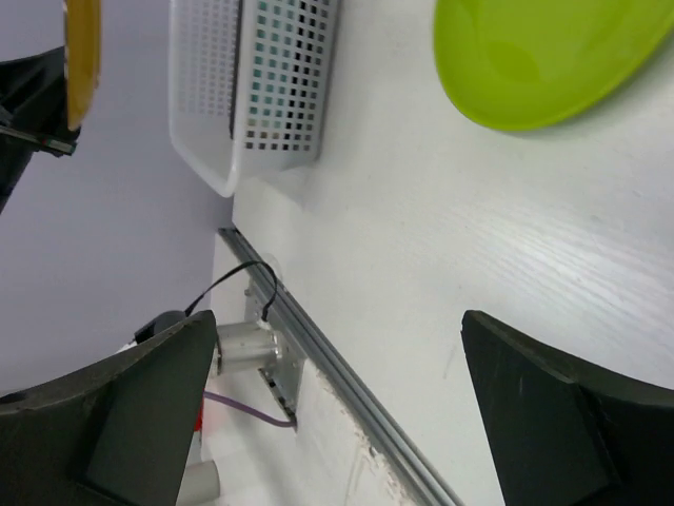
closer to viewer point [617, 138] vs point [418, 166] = point [617, 138]
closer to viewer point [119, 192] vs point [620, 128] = point [620, 128]
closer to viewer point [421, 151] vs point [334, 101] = point [421, 151]
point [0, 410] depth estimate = 63 millimetres
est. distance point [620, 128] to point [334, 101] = 281 millimetres
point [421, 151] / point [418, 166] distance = 11 millimetres
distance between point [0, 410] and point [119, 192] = 697 millimetres
